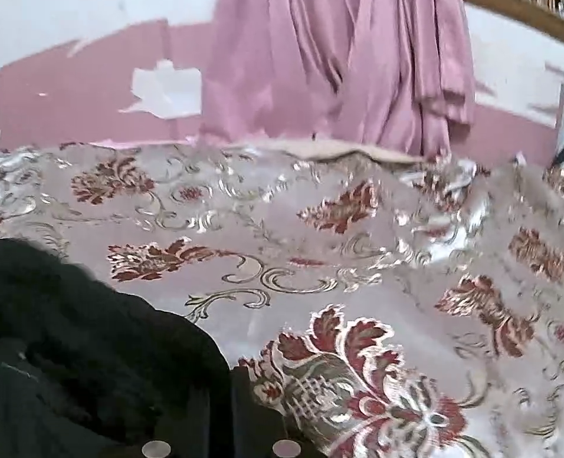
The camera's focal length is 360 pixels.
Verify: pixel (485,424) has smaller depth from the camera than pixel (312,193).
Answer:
Yes.
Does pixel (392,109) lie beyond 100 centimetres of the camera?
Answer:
No.
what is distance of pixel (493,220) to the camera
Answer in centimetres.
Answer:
Around 65.7 centimetres.
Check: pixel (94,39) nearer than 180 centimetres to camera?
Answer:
Yes.
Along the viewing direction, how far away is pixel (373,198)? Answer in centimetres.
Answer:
Around 56.7 centimetres.
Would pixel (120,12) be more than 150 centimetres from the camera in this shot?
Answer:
No.
